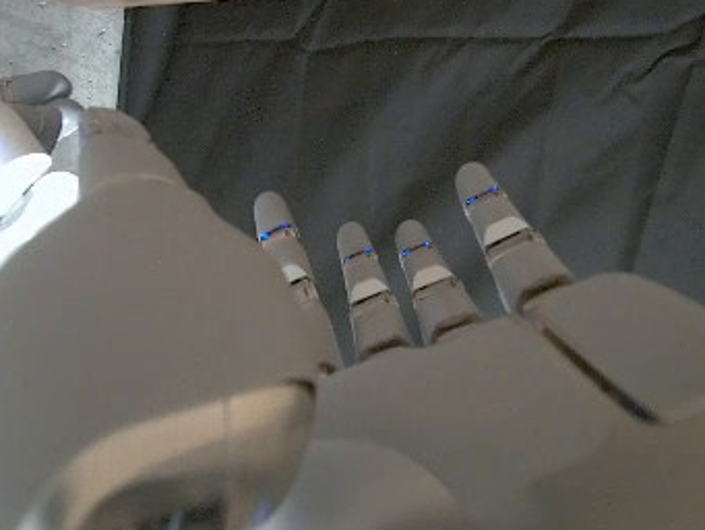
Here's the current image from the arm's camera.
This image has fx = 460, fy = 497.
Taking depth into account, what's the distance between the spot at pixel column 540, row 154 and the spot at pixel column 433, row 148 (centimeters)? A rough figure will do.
11cm.
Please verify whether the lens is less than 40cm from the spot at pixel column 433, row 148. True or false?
False.
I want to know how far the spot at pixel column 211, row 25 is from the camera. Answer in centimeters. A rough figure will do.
64cm.
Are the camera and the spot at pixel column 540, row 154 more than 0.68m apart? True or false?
False.
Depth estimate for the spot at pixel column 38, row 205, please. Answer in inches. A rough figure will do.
7in.
